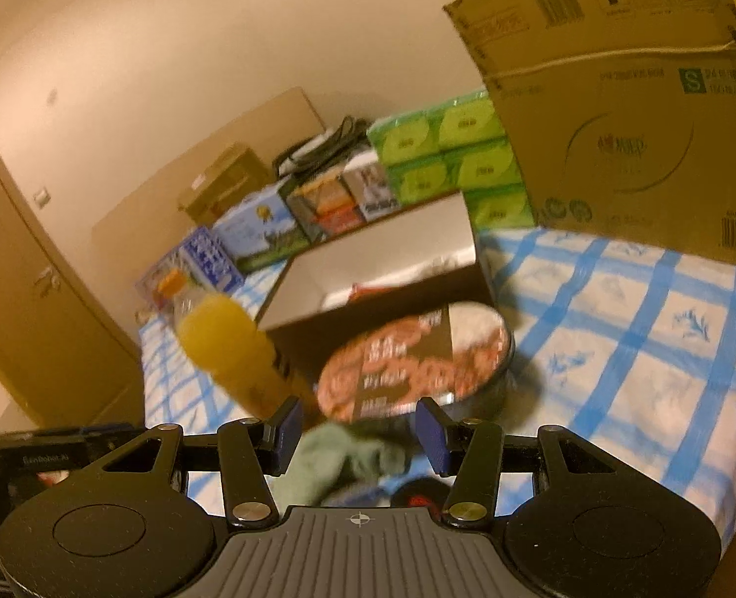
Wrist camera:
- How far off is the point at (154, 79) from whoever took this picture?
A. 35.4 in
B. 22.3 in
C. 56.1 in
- C
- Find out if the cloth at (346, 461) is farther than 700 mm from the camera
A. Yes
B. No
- B
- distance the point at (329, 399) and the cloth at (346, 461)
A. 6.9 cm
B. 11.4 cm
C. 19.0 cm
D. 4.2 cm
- A
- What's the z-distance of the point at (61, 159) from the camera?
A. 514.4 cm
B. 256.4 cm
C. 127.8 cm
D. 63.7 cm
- C
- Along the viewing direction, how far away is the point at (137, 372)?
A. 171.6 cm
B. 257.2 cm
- A
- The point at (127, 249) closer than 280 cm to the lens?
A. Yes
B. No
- A
